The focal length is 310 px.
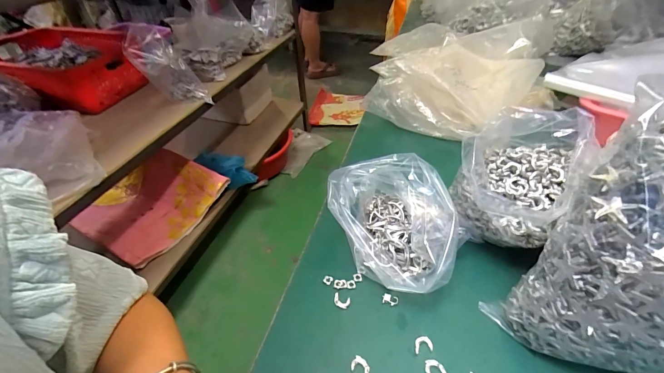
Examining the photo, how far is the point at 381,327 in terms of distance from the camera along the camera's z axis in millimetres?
326

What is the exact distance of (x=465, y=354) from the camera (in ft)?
1.011

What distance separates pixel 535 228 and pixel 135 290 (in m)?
0.407

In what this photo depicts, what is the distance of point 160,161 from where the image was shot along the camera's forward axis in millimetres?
1189

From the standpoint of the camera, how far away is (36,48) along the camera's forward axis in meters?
1.000

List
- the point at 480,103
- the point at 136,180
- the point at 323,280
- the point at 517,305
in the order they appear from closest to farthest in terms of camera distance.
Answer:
the point at 517,305
the point at 323,280
the point at 480,103
the point at 136,180

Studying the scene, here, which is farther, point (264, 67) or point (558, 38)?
point (264, 67)

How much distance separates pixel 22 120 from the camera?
0.795 metres

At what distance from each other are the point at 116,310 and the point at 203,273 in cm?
98.5

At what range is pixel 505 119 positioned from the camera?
14.49 inches

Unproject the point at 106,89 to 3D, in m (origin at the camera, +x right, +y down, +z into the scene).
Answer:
(-0.630, -0.271, 0.881)

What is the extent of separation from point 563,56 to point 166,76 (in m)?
1.073

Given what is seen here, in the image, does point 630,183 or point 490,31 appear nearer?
point 630,183

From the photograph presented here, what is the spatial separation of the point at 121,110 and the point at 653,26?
134.6 cm

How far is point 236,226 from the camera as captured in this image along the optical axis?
1335 mm

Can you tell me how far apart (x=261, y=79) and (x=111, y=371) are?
1.451 meters

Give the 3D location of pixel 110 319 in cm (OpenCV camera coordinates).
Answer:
(-19.8, 11.9, 28.1)

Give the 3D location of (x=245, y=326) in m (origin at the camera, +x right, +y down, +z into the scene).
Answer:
(-0.303, 0.493, 1.106)

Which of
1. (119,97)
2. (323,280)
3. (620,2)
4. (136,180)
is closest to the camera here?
(323,280)

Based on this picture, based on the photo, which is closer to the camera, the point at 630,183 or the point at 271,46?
the point at 630,183

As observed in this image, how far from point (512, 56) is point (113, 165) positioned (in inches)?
36.91

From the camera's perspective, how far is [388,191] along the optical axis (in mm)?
386

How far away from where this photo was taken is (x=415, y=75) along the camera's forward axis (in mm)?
579
